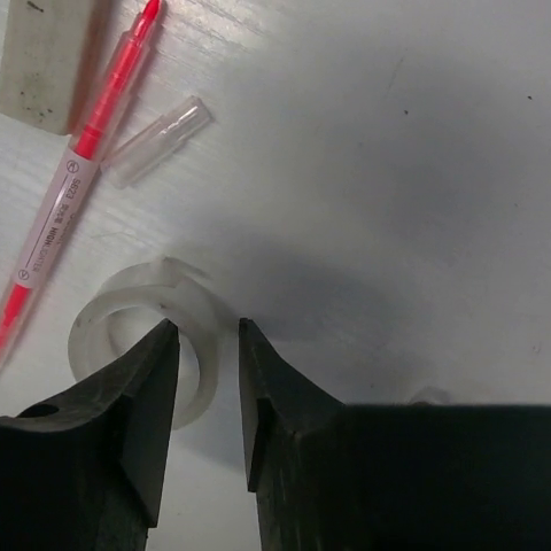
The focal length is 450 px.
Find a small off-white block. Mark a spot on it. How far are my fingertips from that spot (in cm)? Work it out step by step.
Where the fingertips would meet: pixel (207, 330), depth ≈ 14.9 cm
Small off-white block: pixel (52, 35), depth ≈ 11.5 cm
Forward = object depth - fingertip depth = 11.5 - 14.9 = -3.4 cm
Right of the fingertips ≈ -3.9 cm
Down from the fingertips ≈ -8.0 cm
Straight-line distance = √(forward² + right² + down²) = √((-3.4)² + (-3.9)² + (-8.0)²) = 9.5 cm
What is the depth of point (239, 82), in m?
0.12
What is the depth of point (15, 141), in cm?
13.3
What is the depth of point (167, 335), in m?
0.13
